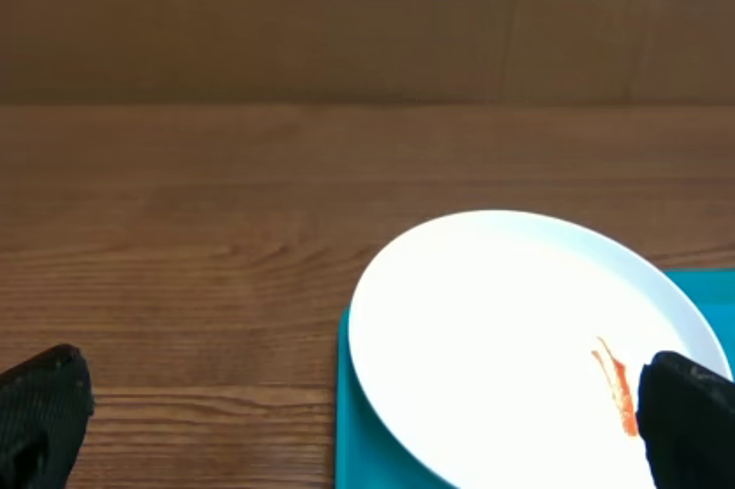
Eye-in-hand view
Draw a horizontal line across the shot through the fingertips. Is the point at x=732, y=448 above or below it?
Below
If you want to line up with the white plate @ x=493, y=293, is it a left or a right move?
Right
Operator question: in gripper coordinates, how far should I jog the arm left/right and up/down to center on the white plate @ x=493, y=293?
Right by 7.6 centimetres, then down by 13.9 centimetres
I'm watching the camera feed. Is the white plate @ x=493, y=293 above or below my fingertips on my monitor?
Above
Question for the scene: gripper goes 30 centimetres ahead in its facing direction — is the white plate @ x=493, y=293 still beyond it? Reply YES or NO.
NO
